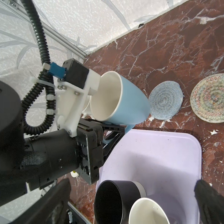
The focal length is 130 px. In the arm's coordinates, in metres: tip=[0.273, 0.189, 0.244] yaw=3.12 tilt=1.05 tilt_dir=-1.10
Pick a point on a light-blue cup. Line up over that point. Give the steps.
Light-blue cup: at (130, 101)
Going straight down, the gripper lands at: (201, 174)
Error right in the picture ~ -0.047 m
Error up in the picture ~ 0.107 m
Picture right, in the arm's axes = (cos(yaw), sin(yaw)) = (cos(3.12), sin(3.12)) = (-1.000, 0.022)
Picture up, in the arm's axes = (-sin(yaw), cos(yaw)) = (-0.022, -1.000)
Move = error right * picture right + error up * picture up = -0.047 * (-1.000, 0.022) + 0.107 * (-0.022, -1.000) = (0.045, -0.108) m
Goal = tip + move = (0.273, 0.189) + (0.045, -0.108) = (0.318, 0.081) m
Length of the move = sqrt(0.045**2 + (-0.108)**2) = 0.117 m
Lined up before moving (within 0.02 m)? 0.117 >= 0.02, so no
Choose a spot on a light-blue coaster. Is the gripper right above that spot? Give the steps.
Light-blue coaster: at (166, 103)
Going straight down, the gripper lands at: (201, 174)
Error right in the picture ~ -0.050 m
Error up in the picture ~ 0.168 m
Picture right, in the arm's axes = (cos(yaw), sin(yaw)) = (cos(3.12), sin(3.12)) = (-1.000, 0.022)
Picture up, in the arm's axes = (-sin(yaw), cos(yaw)) = (-0.022, -1.000)
Move = error right * picture right + error up * picture up = -0.050 * (-1.000, 0.022) + 0.168 * (-0.022, -1.000) = (0.046, -0.169) m
Goal = tip + move = (0.273, 0.189) + (0.046, -0.169) = (0.319, 0.020) m
Length of the move = sqrt(0.046**2 + (-0.169)**2) = 0.175 m
Lined up (within 0.02 m)? 0.175 >= 0.02, so no
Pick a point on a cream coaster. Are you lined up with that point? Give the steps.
Cream coaster: at (219, 98)
Going straight down, the gripper lands at: (201, 174)
Error right in the picture ~ 0.066 m
Error up in the picture ~ 0.141 m
Picture right, in the arm's axes = (cos(yaw), sin(yaw)) = (cos(3.12), sin(3.12)) = (-1.000, 0.022)
Picture up, in the arm's axes = (-sin(yaw), cos(yaw)) = (-0.022, -1.000)
Move = error right * picture right + error up * picture up = 0.066 * (-1.000, 0.022) + 0.141 * (-0.022, -1.000) = (-0.069, -0.140) m
Goal = tip + move = (0.273, 0.189) + (-0.069, -0.140) = (0.204, 0.049) m
Length of the move = sqrt((-0.069)**2 + (-0.140)**2) = 0.156 m
Lined up (within 0.02 m)? 0.156 >= 0.02, so no
